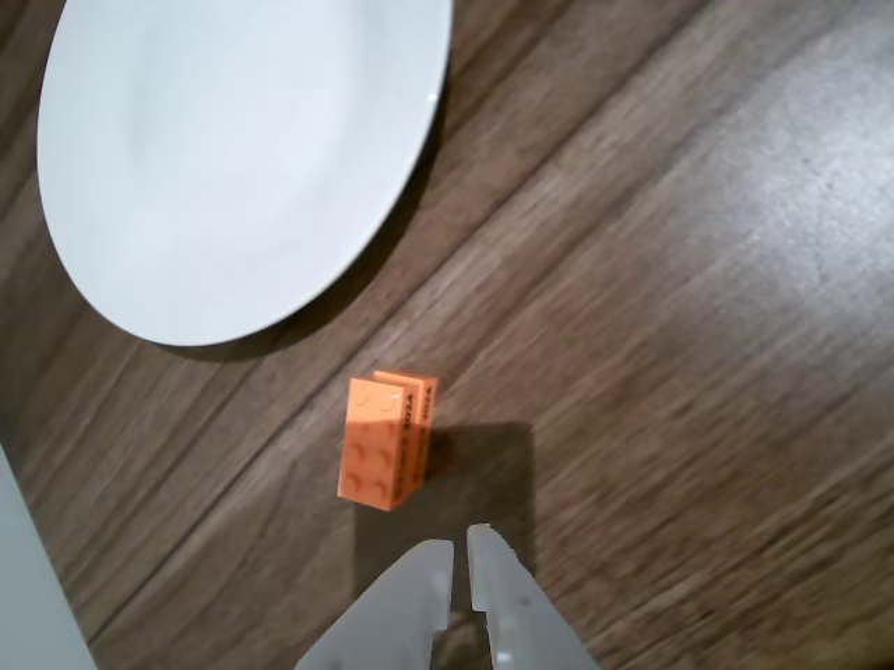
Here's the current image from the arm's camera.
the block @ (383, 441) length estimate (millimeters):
40
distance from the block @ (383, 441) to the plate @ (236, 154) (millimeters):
130
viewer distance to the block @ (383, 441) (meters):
0.14
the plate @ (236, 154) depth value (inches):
7
